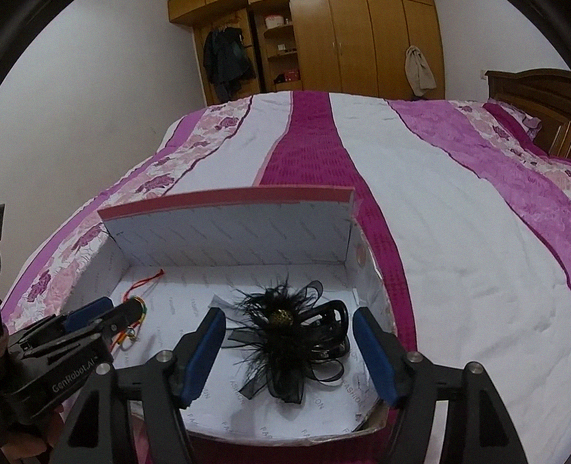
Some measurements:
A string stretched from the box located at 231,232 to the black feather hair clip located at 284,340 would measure 11 centimeters.
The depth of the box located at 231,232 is 21 centimeters.
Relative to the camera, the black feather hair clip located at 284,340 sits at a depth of 12 centimeters.
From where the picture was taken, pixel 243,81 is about 239 centimeters away.
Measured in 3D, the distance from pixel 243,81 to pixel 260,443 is 309 centimeters.
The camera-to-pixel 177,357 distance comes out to 7 centimeters.
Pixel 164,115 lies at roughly 198 centimeters from the camera.
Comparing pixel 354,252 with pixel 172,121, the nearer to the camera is pixel 354,252.
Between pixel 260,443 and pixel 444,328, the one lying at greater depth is pixel 444,328.
